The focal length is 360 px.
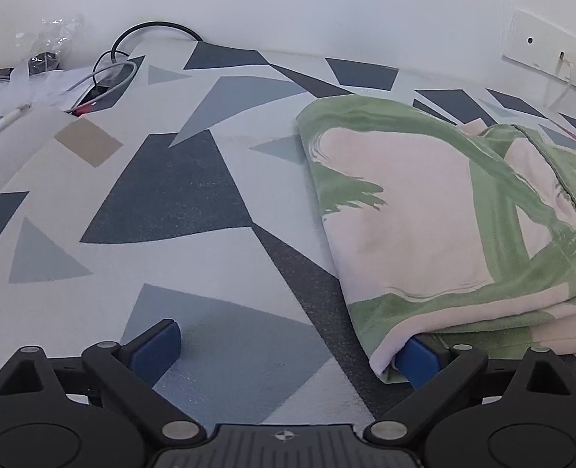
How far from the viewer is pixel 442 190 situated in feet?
0.668

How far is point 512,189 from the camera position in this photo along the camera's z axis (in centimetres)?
20.8

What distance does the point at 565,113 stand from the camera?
496mm

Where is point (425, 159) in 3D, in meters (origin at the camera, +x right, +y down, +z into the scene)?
(0.091, -0.049, 0.221)

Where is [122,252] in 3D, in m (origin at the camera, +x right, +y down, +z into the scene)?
(-0.095, 0.010, 0.189)

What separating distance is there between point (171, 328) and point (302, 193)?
126 millimetres

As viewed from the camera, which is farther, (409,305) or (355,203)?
(355,203)

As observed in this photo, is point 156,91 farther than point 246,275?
Yes

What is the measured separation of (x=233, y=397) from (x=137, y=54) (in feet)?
1.501

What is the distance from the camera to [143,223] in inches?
8.19

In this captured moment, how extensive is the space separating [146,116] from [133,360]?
0.276 m

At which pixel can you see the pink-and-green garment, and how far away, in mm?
[464, 231], 184 mm

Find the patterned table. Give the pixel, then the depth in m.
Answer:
(167, 208), 0.218 m

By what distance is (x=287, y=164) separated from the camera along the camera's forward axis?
0.252m

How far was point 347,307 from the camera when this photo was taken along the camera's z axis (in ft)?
0.529

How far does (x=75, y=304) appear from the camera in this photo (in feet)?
0.524

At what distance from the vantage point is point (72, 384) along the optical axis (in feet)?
0.263

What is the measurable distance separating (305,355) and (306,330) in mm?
13

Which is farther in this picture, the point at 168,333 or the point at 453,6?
the point at 453,6
